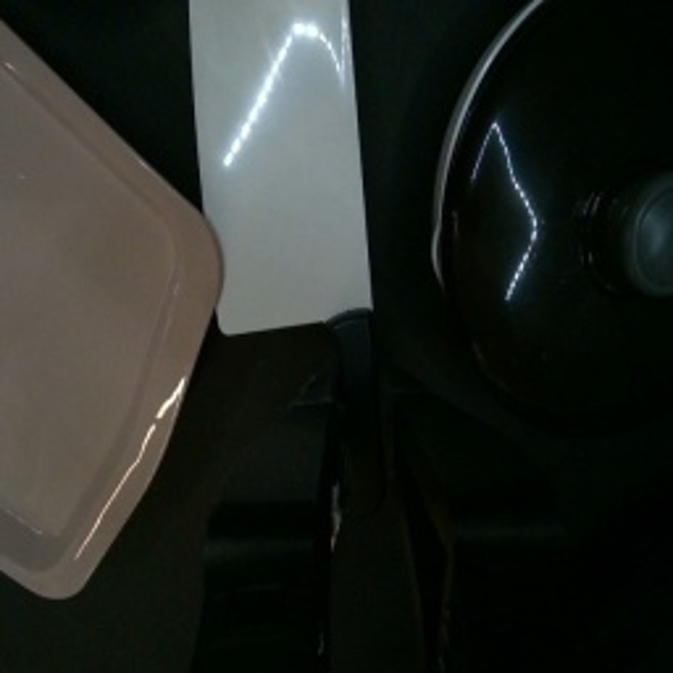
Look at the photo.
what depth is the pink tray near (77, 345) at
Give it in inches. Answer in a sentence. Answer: The pink tray near (77, 345) is at a depth of 7.3in.
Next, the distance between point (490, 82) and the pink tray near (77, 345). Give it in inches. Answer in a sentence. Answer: The actual distance between point (490, 82) and the pink tray near (77, 345) is close to 7.4in.
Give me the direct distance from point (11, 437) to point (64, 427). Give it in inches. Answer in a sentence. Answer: As the crow flies, point (11, 437) to point (64, 427) is 1.0in.
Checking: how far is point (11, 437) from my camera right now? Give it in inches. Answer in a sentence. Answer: The range from the camera to point (11, 437) is 7.7in.
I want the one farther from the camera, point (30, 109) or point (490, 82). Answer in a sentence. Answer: In this photo, of point (30, 109) and point (490, 82), the more distant one is point (30, 109).
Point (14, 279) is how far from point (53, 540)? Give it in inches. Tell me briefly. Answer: Straight-line distance, point (53, 540) to point (14, 279): 3.8in.
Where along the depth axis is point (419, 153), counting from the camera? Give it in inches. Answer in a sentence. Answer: Point (419, 153) is at a depth of 6.6in.
